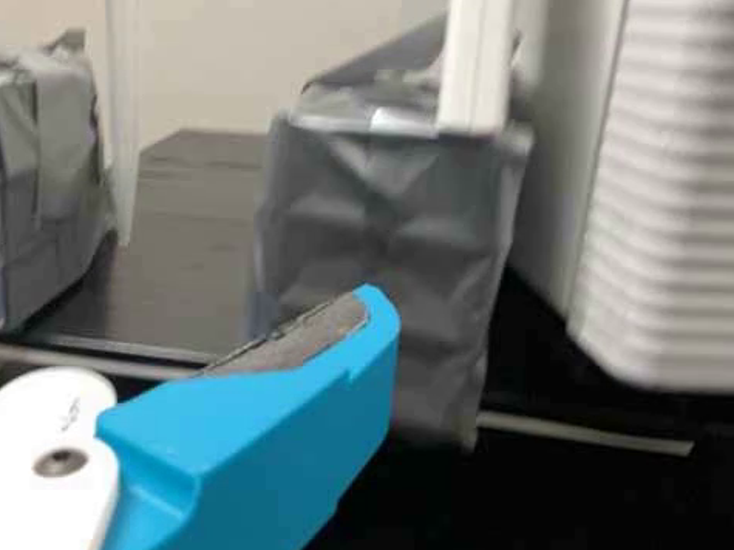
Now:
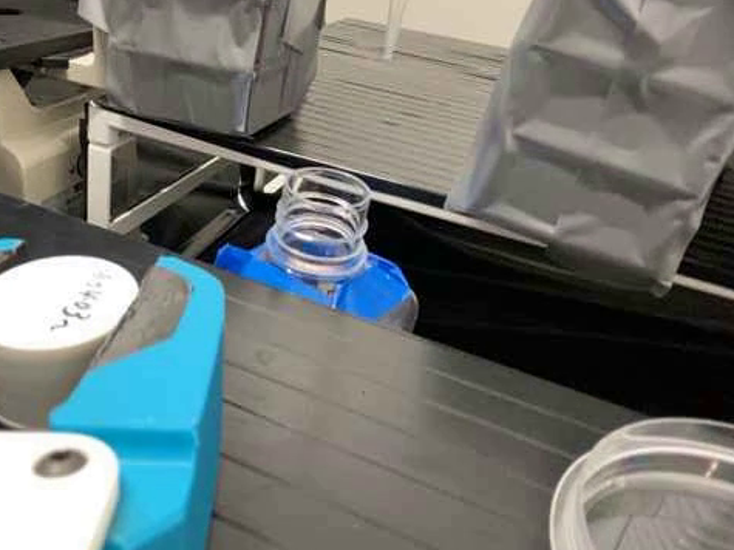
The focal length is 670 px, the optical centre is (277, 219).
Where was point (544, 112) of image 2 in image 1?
[303, 277]
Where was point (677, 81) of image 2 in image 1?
[421, 233]
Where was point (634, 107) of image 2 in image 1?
[388, 263]
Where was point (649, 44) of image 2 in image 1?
[384, 200]
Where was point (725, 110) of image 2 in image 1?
[476, 256]
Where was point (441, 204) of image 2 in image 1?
hidden
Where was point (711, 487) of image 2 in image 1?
out of view
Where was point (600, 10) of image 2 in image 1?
[328, 170]
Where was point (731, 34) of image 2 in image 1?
[460, 182]
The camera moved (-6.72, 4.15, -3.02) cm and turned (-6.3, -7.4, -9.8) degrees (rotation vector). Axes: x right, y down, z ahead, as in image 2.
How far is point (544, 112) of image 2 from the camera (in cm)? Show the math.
Same point in image 1: (303, 277)
Lens distortion: small
Corrected for the turn = (303, 277) rotated by (6.3, 7.4, 9.8) degrees = (386, 215)
Disparity in x = 386 − 544 = -158 px
Pixels from centre = 386 − 277 = 109 px
Depth = (focal length × move right − pixels from centre × move ahead) ÷ disparity = (670 × (-6.72) − 109 × (-3.02)) ÷ (-158) = (-4502.4 − (-329.18)) ÷ (-158) = -4173.22 ÷ (-158) = 26.4 cm
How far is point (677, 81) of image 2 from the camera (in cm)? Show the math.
Same point in image 1: (421, 233)
Lens distortion: too large to triangulate
Depth ≈ 24.7 cm
